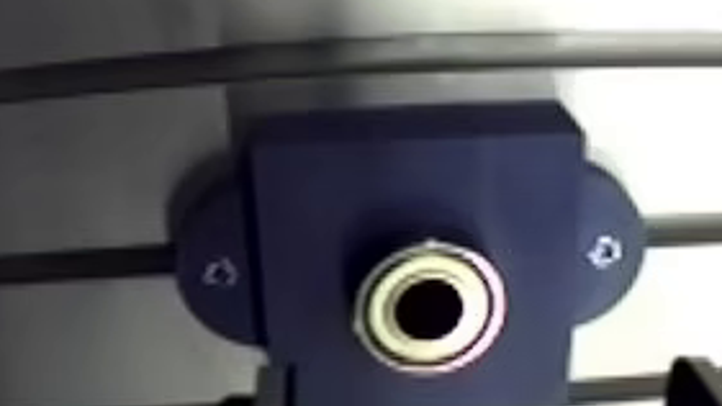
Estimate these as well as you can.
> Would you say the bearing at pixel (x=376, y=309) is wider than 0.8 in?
yep
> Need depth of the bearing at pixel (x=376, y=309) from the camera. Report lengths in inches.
8.8 in
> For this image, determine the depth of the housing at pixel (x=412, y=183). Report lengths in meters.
0.217 m
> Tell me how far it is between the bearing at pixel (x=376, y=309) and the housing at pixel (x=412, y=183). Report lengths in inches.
1.2 in
